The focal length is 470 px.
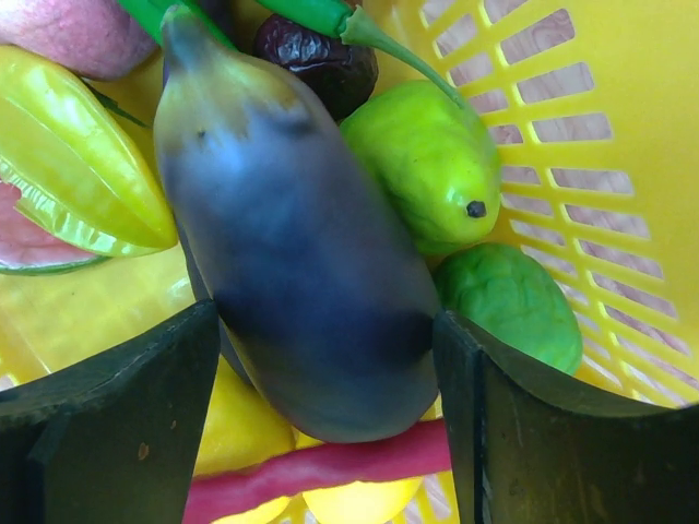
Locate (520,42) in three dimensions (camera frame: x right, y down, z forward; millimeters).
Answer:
(54, -69, 147)

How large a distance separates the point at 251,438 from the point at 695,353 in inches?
6.26

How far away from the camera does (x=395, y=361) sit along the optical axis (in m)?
0.134

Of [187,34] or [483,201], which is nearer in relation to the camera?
[187,34]

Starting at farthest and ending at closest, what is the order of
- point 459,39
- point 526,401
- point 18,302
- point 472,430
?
point 18,302, point 459,39, point 472,430, point 526,401

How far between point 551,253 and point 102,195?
183 mm

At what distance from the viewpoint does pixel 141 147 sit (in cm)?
18.8

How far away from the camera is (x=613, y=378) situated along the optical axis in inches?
8.05

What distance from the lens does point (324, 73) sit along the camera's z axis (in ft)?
0.577

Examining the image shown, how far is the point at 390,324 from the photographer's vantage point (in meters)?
0.130

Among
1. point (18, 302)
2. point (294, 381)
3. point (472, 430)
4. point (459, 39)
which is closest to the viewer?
point (472, 430)

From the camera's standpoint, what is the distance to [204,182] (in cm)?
11.1

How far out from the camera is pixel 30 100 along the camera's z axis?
165 millimetres

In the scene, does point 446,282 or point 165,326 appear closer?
point 165,326

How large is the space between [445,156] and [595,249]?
0.216 feet

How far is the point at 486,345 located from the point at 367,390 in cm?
4.2

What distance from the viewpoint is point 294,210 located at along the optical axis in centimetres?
11.4

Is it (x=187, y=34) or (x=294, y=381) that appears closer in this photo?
(x=187, y=34)

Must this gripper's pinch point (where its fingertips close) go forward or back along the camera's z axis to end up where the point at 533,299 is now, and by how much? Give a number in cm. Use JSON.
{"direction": "forward", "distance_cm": 3.6}

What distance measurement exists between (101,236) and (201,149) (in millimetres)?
93

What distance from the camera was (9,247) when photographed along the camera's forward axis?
7.61 inches

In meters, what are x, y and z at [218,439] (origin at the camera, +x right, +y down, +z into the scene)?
(-0.051, 0.070, 0.183)

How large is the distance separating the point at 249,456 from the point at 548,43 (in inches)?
7.08

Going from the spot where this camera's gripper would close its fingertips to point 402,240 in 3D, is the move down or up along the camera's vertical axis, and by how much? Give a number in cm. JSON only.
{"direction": "up", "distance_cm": 2.3}

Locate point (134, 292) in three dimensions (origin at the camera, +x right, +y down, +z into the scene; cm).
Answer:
(-11.3, 1.6, 24.5)

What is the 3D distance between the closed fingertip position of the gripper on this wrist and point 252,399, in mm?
68

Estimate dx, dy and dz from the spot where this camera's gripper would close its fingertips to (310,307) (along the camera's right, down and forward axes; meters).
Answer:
(-0.002, -0.005, -0.026)
